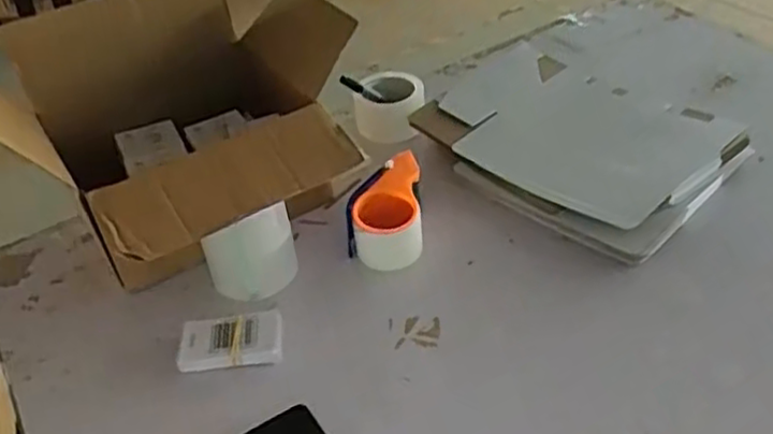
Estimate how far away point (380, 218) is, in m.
0.92
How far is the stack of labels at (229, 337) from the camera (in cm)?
84.9
